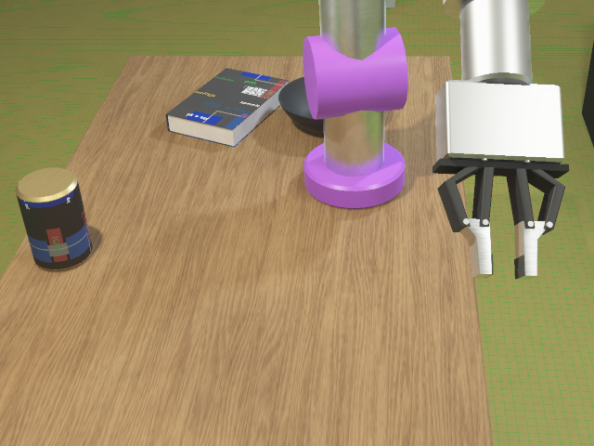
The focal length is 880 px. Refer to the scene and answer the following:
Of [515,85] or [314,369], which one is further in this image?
[314,369]

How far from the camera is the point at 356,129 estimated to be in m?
1.135

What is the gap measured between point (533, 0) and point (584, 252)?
159.9 cm

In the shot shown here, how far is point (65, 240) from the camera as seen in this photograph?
106.6 centimetres

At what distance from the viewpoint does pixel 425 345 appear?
3.141ft

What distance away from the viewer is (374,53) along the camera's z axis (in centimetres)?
108.4

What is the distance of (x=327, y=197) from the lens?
1175 millimetres

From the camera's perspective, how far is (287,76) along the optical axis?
4.958 feet

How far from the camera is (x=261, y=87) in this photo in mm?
1412

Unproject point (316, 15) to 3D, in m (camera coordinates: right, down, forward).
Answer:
(0.076, -0.834, 3.522)

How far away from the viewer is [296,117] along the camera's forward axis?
4.280 feet

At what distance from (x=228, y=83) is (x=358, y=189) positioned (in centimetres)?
38.3

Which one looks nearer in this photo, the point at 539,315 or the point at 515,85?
the point at 515,85

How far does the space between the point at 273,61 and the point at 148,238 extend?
1.782ft

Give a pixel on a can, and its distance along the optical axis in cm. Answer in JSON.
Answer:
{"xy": [54, 218], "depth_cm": 104.4}

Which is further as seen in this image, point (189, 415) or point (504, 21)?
point (189, 415)

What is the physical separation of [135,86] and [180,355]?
0.678m

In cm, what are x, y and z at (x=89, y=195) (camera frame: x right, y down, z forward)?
(-29.1, -3.8, 123.0)
